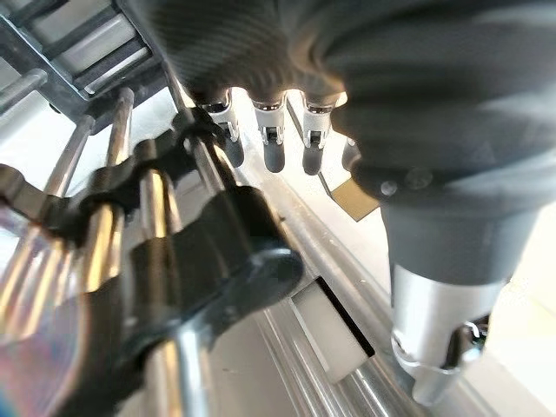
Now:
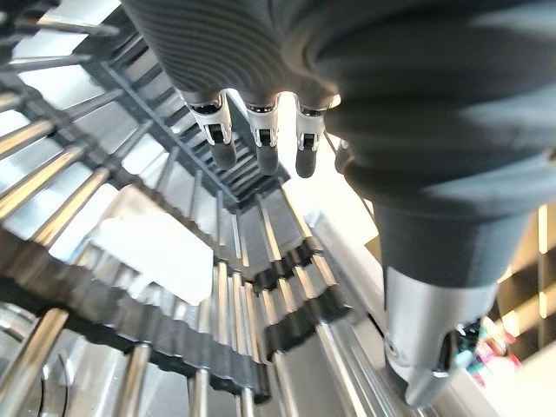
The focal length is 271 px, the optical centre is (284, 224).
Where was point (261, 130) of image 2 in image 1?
moved
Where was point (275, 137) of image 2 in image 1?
moved
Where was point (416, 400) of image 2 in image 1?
on the gripper
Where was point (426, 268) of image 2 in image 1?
on the gripper
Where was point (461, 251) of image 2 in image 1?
on the gripper
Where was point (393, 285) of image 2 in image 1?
on the gripper
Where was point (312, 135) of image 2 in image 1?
moved
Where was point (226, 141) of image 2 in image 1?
moved
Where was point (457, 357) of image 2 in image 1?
on the gripper
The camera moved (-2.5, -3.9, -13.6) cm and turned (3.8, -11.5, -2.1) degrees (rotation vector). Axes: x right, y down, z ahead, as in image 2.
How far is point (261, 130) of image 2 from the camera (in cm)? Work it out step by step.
Match in image 1: it moved, so can't triangulate
Depth ≈ 15.3 cm
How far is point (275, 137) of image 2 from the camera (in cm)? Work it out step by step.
Match in image 1: it moved, so can't triangulate
Depth ≈ 16.2 cm
